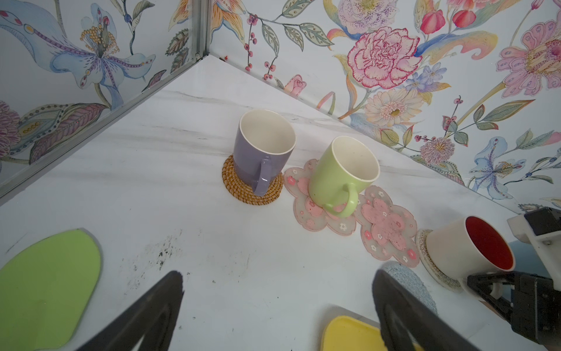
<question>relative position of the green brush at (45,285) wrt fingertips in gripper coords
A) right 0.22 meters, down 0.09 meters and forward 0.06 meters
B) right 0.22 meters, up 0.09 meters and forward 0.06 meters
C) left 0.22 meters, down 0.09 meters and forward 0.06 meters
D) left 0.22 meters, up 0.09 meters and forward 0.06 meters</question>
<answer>C</answer>
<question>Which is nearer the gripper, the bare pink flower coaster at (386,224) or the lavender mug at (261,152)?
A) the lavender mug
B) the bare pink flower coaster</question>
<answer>A</answer>
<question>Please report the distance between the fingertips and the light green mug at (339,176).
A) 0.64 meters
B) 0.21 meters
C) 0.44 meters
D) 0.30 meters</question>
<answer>B</answer>
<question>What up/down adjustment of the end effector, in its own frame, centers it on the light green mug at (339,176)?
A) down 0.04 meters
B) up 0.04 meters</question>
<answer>A</answer>
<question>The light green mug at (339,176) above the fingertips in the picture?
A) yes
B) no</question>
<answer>A</answer>
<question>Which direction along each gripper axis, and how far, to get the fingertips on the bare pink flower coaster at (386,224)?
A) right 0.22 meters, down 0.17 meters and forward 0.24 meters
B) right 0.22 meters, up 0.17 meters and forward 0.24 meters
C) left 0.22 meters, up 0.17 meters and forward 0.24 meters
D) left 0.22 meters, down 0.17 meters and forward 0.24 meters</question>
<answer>A</answer>
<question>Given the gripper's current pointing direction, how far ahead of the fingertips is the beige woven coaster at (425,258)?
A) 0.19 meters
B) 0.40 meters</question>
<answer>A</answer>
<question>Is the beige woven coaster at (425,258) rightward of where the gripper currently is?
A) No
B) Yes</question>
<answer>B</answer>
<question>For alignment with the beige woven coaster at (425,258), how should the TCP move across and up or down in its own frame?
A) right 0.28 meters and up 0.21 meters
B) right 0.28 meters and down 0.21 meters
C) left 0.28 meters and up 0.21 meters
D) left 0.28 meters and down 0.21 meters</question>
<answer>B</answer>
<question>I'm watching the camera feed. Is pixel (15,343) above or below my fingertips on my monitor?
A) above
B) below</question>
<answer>B</answer>
